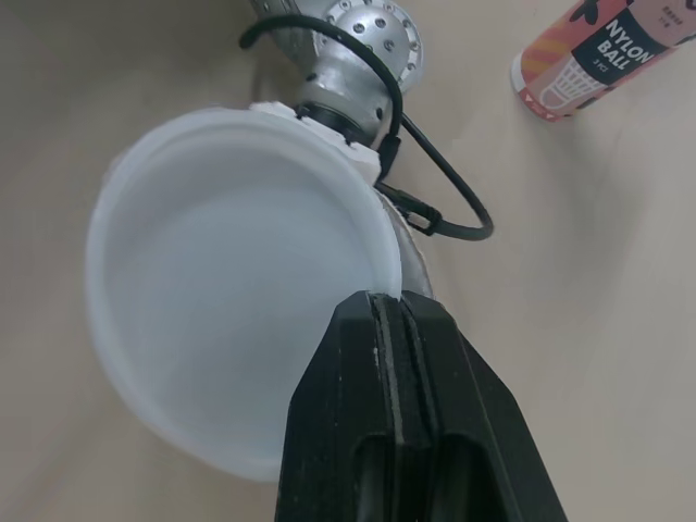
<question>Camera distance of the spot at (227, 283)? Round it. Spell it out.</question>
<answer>four inches</answer>
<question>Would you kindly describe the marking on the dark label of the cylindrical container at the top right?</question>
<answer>It has the words "NYLON BALL" printed in white letters.</answer>
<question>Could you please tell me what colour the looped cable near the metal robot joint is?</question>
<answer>Black</answer>
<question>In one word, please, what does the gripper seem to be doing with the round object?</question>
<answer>Grasping</answer>
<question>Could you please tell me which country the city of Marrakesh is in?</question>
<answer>Morocco</answer>
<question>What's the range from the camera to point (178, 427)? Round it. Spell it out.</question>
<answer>four inches</answer>
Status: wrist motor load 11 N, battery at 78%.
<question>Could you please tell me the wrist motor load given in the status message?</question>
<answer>The wrist motor load is 11 N.</answer>
